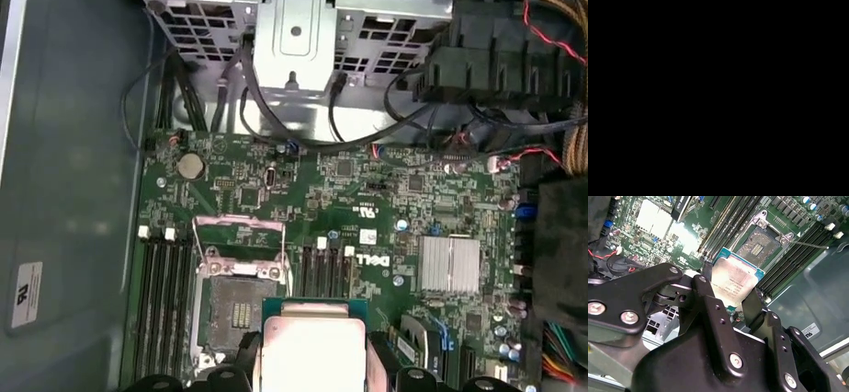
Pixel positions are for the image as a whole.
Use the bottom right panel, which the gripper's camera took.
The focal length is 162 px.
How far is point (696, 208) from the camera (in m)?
0.23
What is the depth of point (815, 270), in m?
0.27
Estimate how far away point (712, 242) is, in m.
0.26
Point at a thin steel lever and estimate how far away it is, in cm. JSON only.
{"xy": [810, 245], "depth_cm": 25.2}
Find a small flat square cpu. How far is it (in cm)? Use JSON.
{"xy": [735, 282], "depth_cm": 15.0}
